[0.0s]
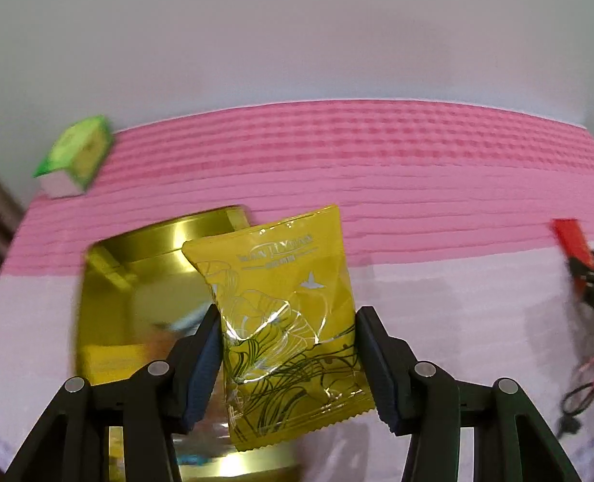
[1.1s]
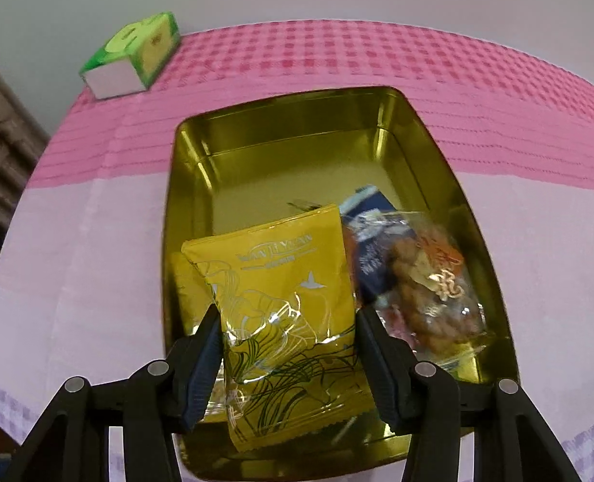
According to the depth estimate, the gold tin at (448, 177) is 166 millimetres from the camera.
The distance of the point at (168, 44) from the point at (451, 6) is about 430 millimetres.
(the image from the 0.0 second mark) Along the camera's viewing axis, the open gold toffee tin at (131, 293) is 266 millimetres out.
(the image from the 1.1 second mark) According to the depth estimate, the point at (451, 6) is 299 millimetres from the camera.
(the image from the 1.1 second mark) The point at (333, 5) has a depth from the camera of 333 millimetres.
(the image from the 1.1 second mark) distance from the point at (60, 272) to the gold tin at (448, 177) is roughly 321 millimetres
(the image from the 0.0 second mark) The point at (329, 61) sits 386 millimetres from the camera.
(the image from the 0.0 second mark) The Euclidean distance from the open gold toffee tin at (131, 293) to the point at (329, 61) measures 411 millimetres.
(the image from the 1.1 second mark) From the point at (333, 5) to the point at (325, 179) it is 323 millimetres.
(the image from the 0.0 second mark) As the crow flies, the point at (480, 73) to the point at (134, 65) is 577 millimetres.
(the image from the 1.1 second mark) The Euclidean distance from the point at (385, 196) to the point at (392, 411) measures 172 millimetres.
